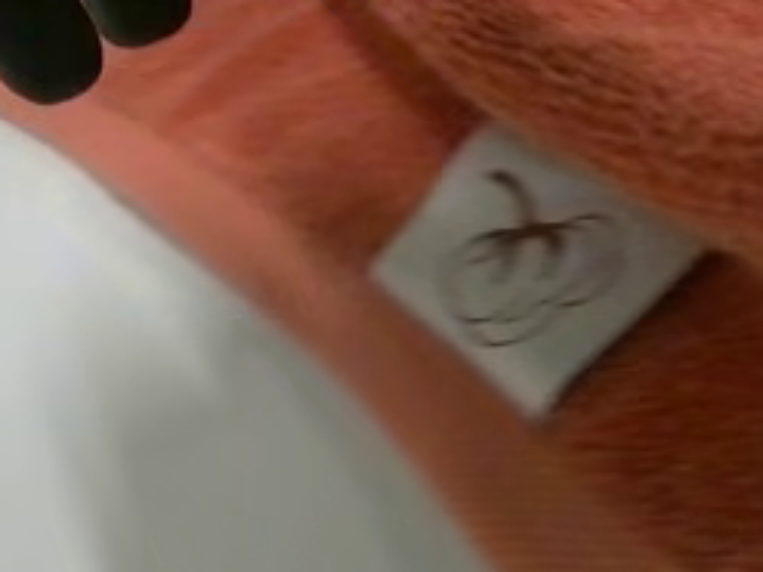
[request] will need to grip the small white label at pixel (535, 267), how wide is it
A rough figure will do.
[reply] roughly 3 centimeters
